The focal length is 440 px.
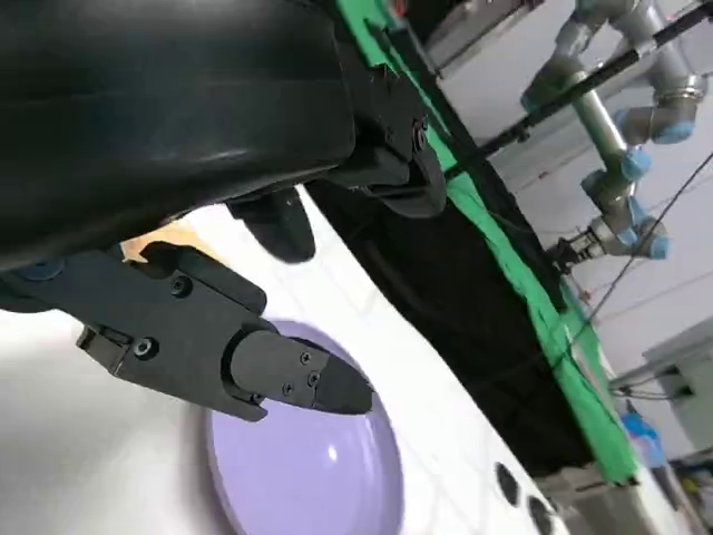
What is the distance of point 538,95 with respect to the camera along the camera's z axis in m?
1.36

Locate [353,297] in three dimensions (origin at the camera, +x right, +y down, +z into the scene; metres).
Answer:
(-0.010, 0.034, 0.531)

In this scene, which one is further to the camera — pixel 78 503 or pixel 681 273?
pixel 681 273

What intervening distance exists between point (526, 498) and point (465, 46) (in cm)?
201.6

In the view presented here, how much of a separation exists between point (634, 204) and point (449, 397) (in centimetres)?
91.3

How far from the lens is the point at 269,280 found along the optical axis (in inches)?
16.44

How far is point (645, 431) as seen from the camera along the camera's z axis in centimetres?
114.9

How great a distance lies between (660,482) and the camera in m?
1.18

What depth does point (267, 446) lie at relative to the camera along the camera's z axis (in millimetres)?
306

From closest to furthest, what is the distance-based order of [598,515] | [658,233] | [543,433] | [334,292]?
[334,292] < [543,433] < [658,233] < [598,515]

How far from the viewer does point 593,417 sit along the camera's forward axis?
87.1cm

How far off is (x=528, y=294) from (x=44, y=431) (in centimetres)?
85.6

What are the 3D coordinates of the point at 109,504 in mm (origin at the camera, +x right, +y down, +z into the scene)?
(-125, 117, 215)

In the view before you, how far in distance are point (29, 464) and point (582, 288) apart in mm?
1809

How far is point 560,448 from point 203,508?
2.892ft

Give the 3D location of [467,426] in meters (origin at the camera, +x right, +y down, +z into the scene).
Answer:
(0.141, 0.211, 0.586)

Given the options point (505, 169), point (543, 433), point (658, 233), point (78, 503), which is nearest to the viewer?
point (78, 503)

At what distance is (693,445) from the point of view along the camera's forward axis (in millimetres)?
1113

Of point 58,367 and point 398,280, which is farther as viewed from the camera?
point 398,280

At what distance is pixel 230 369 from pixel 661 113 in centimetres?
166.1

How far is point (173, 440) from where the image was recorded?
10.16 inches

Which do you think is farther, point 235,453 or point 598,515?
point 598,515

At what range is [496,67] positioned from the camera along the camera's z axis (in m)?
1.87
